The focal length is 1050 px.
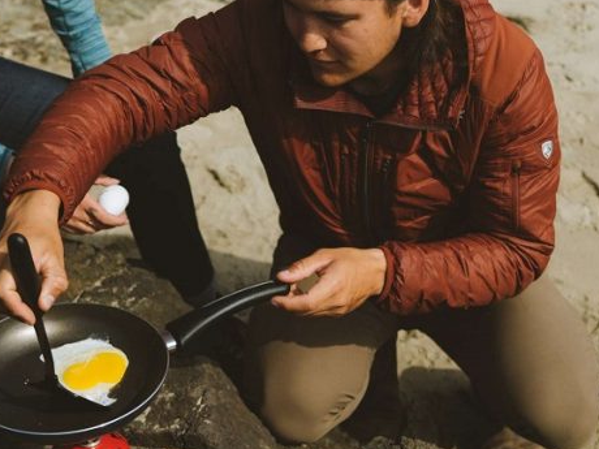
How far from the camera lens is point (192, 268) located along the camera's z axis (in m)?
3.35

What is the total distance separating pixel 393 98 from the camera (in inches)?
99.8

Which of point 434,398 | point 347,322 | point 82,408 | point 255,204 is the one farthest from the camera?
point 255,204

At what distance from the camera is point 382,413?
11.0ft

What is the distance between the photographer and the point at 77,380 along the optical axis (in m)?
2.41

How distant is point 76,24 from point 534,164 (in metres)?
1.66

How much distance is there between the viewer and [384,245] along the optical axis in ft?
8.64

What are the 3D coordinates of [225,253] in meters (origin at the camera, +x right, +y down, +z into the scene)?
(-0.29, 0.11, 4.08)

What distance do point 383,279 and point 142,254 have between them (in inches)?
42.6

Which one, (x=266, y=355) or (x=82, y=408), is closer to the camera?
(x=82, y=408)

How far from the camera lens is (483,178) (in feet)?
8.64

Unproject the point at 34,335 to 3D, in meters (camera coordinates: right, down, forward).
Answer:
(-0.65, 0.27, 2.55)

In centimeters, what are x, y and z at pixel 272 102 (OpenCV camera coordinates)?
(-7, -31, 268)

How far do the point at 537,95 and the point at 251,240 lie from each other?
1.81 m

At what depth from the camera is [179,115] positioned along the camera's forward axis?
8.96 feet

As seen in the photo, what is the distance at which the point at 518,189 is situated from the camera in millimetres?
2620

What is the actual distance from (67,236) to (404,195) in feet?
4.14

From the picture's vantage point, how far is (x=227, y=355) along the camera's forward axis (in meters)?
3.37

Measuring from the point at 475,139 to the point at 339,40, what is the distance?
0.45 meters

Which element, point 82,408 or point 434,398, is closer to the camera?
point 82,408

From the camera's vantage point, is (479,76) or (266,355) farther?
(266,355)

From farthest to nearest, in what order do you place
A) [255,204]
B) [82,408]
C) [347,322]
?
[255,204] > [347,322] > [82,408]

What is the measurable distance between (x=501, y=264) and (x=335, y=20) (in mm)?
774
